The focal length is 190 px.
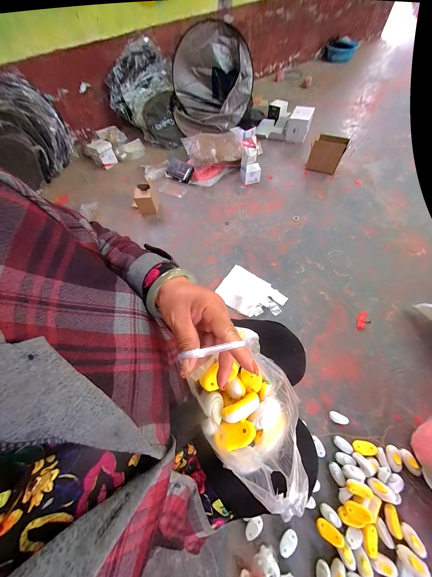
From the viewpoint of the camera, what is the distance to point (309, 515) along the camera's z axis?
534 millimetres

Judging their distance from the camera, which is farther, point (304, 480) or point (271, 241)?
point (271, 241)

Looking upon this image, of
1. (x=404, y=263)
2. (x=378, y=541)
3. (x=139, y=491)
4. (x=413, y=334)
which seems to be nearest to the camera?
(x=139, y=491)

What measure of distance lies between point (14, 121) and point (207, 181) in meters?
1.574

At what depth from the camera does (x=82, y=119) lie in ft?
6.208

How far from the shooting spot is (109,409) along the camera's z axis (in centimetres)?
13.7

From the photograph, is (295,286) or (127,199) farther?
(127,199)

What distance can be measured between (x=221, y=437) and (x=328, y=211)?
1185 millimetres

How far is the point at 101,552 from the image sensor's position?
0.113 m

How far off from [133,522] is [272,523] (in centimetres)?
64.0

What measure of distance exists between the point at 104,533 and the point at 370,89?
2845mm

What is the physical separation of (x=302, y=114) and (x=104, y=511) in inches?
75.72

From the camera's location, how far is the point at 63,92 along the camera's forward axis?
170.7 centimetres

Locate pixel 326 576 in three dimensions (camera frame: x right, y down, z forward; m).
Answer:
(0.271, 0.703, 0.470)

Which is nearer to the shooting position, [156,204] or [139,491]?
[139,491]

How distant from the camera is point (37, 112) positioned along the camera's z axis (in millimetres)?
1485

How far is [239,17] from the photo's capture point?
132.6cm

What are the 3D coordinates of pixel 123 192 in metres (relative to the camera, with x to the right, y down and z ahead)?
(-0.595, -0.618, 1.235)

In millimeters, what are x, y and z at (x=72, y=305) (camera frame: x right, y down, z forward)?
(-127, 15, 171)

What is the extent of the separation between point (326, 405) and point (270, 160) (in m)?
1.403

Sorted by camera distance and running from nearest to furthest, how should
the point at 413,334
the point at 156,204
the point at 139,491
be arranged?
1. the point at 139,491
2. the point at 413,334
3. the point at 156,204

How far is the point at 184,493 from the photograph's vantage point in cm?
24.7

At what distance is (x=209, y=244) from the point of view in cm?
100.5
